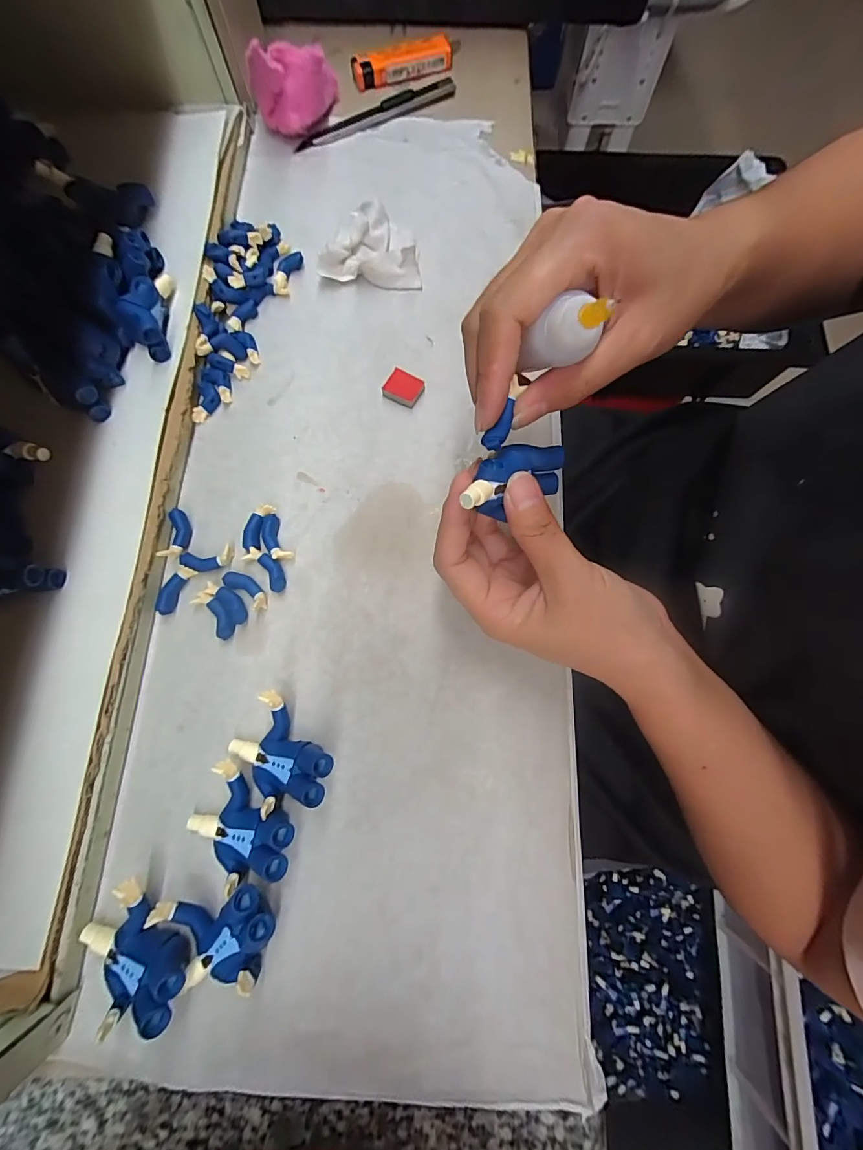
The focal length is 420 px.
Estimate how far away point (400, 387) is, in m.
0.26
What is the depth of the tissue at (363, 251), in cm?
28.8
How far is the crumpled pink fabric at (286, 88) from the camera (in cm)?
30.6
